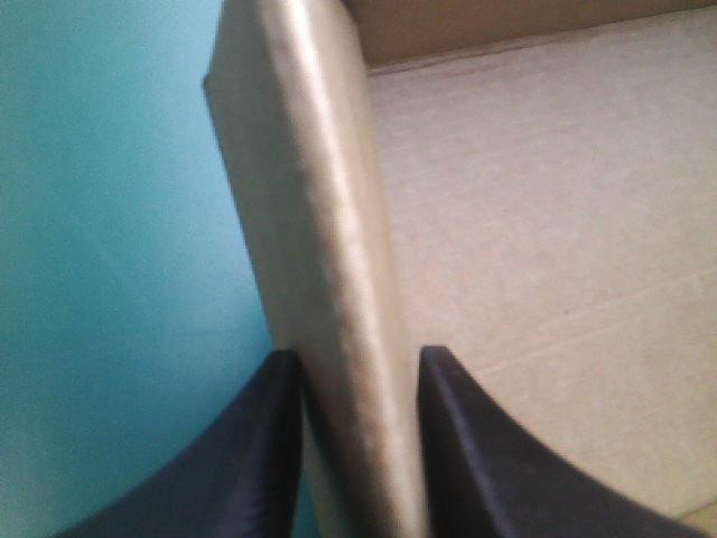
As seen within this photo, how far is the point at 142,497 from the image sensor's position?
68 millimetres

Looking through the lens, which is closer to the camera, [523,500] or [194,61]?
[523,500]

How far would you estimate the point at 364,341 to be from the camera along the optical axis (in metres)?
0.084

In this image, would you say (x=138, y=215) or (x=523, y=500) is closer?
(x=523, y=500)

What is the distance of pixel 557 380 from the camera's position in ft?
0.631

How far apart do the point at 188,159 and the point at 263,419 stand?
1.004ft

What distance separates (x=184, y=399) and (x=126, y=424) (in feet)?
0.108

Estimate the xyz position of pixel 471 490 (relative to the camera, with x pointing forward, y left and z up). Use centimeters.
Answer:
(7.3, -1.5, -3.2)

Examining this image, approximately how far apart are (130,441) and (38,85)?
0.764ft

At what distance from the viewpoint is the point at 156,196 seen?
1.165 ft

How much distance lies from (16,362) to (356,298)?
304mm

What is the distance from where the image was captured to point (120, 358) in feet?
1.061

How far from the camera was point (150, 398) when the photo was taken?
12.60 inches

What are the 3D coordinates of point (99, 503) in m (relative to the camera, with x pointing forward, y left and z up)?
(0.301, 0.137, -0.141)

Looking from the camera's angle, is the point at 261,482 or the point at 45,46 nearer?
the point at 261,482

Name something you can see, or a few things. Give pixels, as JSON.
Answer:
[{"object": "tray floor", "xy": [538, 224]}]

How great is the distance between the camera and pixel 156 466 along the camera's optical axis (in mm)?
310

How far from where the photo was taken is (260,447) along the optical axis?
8.1 cm
